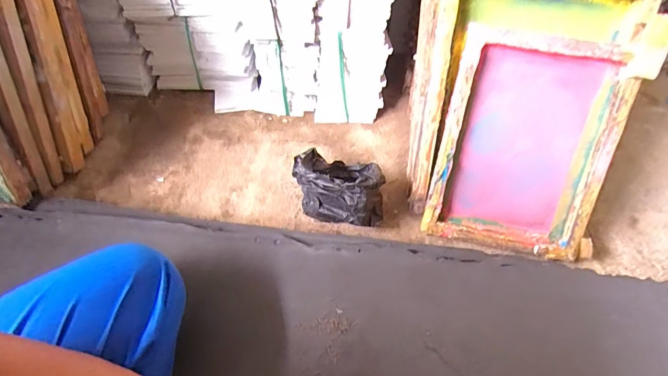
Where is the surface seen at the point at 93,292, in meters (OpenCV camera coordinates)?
(-0.296, 0.129, 0.465)

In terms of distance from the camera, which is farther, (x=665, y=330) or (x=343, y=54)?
(x=343, y=54)

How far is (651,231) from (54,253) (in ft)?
3.787

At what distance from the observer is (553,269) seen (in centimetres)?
61.9

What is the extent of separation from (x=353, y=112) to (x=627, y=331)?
0.689 metres

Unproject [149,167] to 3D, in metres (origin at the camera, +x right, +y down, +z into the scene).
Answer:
(-0.413, -0.045, 0.848)

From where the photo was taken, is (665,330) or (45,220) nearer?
(665,330)

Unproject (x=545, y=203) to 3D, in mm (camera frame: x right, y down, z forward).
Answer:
(405, 30, 710)

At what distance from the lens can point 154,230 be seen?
0.680m

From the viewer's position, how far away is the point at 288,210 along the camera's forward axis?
2.605 ft

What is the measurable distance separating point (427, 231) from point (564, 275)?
0.803 ft

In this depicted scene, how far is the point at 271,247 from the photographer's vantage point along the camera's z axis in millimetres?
665

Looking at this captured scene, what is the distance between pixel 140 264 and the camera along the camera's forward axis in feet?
1.649

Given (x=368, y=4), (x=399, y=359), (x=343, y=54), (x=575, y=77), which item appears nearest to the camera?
(x=399, y=359)

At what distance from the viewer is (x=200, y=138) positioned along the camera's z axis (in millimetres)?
917

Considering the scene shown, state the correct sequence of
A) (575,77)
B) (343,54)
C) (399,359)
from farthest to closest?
(343,54) > (575,77) > (399,359)

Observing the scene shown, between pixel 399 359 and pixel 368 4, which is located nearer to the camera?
pixel 399 359

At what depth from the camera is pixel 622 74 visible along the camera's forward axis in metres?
0.618

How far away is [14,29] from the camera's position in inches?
25.79

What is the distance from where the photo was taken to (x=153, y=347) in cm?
46.8

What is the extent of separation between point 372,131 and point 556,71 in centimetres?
42.5

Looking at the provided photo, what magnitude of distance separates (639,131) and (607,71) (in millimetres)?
416

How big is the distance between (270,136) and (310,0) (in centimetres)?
32.6
